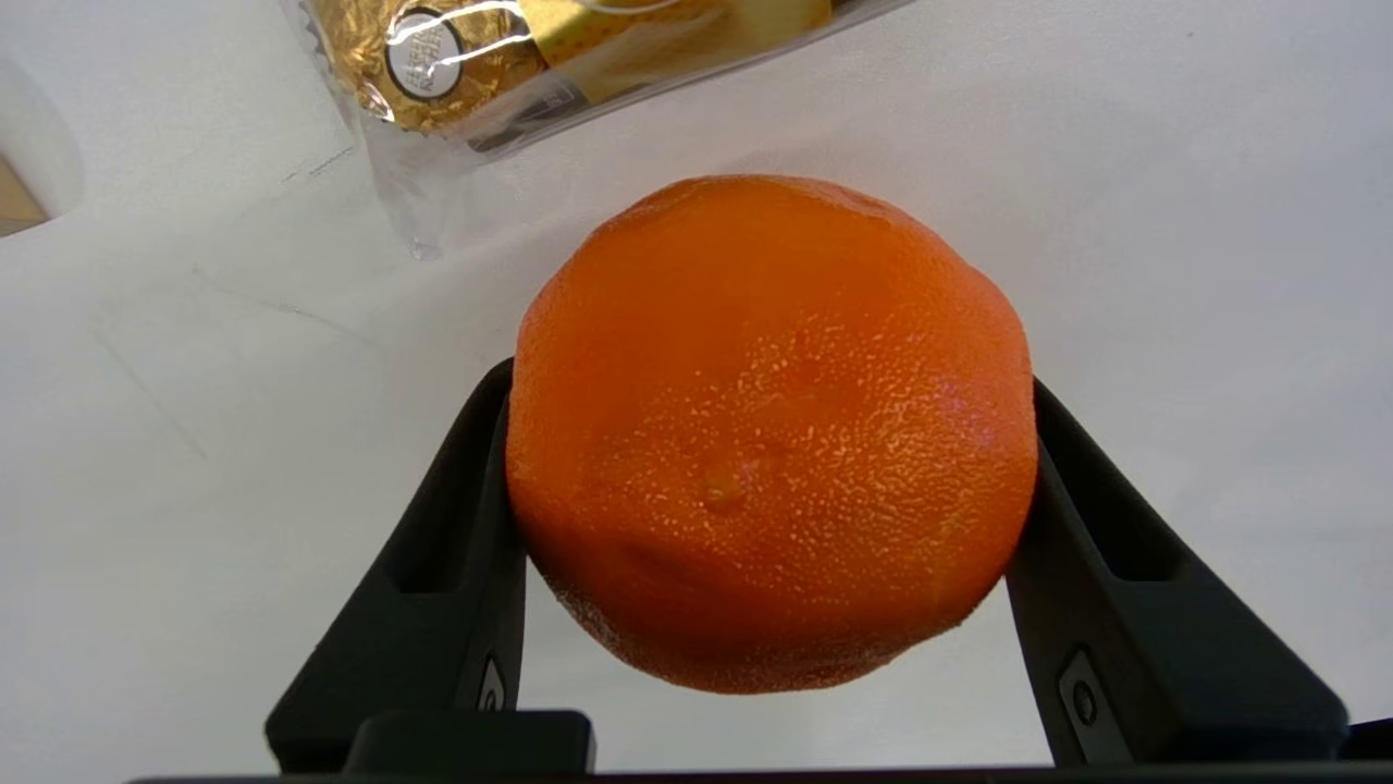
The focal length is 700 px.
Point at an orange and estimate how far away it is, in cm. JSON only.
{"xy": [768, 437], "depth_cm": 7.1}
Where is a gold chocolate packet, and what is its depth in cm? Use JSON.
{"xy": [524, 56], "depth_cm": 9.6}
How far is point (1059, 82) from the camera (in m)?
0.127
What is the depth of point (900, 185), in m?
0.136
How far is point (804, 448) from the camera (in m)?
0.071
